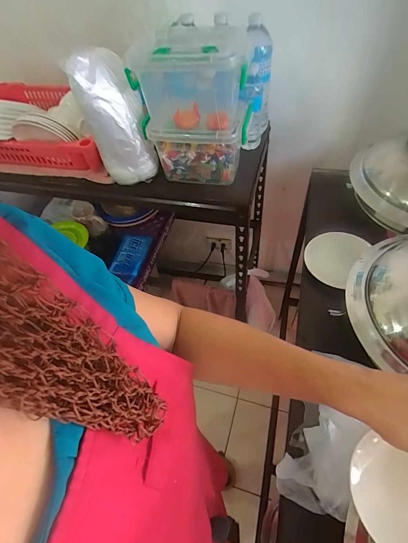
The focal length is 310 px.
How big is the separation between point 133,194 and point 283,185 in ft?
2.22

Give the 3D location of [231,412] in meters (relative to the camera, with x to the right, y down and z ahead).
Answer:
(0.114, 0.582, 1.257)

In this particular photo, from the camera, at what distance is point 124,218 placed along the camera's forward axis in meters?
1.13

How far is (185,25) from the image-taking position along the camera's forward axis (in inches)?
26.93

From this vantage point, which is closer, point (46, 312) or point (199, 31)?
point (46, 312)

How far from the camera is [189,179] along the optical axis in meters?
0.72

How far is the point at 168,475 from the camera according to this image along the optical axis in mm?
217

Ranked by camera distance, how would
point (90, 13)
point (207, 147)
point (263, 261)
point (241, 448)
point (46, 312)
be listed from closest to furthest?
point (46, 312), point (207, 147), point (90, 13), point (241, 448), point (263, 261)

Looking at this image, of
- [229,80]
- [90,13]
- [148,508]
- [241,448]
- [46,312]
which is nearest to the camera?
[46,312]

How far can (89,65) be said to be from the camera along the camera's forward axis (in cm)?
56.0

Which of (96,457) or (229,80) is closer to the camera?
(96,457)

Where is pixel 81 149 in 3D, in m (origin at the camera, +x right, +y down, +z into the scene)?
(-0.287, -0.287, 0.716)

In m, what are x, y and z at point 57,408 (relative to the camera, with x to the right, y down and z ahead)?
(-0.075, 0.070, 0.157)

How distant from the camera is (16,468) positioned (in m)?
0.15

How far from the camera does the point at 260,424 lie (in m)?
1.21

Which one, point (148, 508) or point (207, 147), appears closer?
point (148, 508)

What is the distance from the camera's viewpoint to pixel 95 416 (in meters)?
0.17

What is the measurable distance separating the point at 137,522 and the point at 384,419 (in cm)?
19.5

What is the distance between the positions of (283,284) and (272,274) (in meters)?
0.08

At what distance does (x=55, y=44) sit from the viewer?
0.81 metres

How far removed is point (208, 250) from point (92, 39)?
98.1 centimetres

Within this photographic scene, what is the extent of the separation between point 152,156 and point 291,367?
0.59m

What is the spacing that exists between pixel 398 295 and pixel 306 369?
1.052ft
